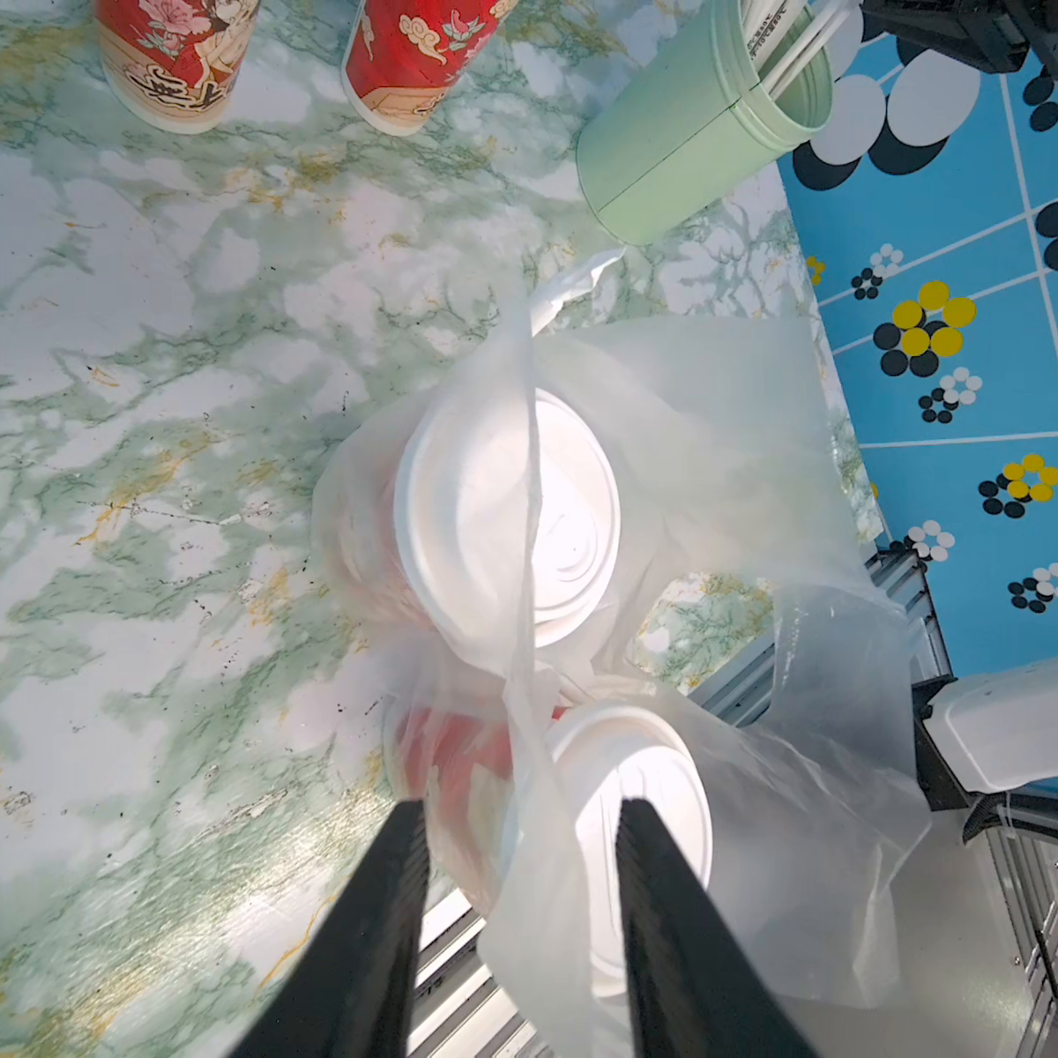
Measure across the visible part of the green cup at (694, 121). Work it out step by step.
True span ≈ 10.4 cm
Opposite edges: (642, 71), (750, 175)
Apparent span = √((750 − 642)² + (175 − 71)²) = 150 px
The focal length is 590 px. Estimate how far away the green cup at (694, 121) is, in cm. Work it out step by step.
Distance from the camera = focal length × true span ÷ apparent span = 590 × 10.4 ÷ 150 = 40.9 cm
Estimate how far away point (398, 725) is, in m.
0.349
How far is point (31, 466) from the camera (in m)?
0.270
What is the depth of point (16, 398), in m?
0.270
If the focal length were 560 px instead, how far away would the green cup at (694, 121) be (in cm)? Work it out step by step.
Distance from the camera = focal length × true span ÷ apparent span = 560 × 10.4 ÷ 150 = 38.8 cm
